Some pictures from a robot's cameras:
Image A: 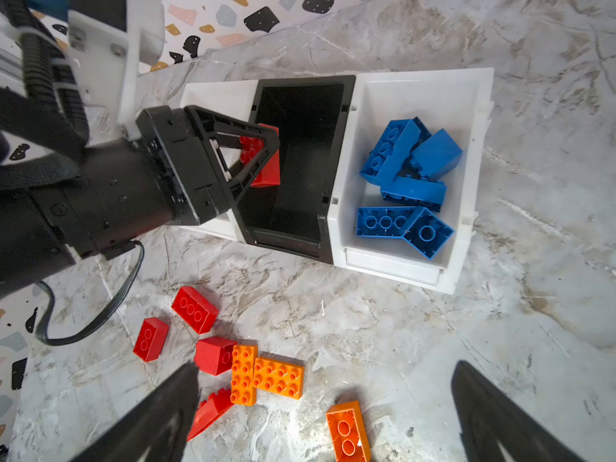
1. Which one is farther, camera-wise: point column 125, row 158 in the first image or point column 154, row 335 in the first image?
point column 154, row 335 in the first image
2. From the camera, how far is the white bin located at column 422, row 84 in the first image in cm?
22.9 cm
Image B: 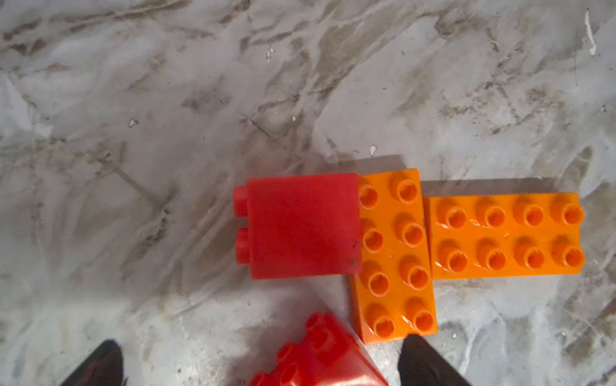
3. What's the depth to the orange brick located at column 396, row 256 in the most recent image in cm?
14.9 cm
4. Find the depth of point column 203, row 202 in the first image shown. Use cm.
16.5 cm
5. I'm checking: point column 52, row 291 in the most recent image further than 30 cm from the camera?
no
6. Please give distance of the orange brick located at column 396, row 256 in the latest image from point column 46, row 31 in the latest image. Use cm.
16.9 cm
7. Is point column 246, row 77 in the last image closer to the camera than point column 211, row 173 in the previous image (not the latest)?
yes
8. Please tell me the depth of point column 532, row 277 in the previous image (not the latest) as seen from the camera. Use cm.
23.1 cm
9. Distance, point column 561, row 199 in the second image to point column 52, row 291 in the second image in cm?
21.5 cm
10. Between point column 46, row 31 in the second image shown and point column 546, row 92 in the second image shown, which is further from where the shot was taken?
point column 546, row 92 in the second image shown
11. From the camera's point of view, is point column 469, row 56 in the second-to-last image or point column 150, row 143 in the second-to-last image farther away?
point column 469, row 56 in the second-to-last image
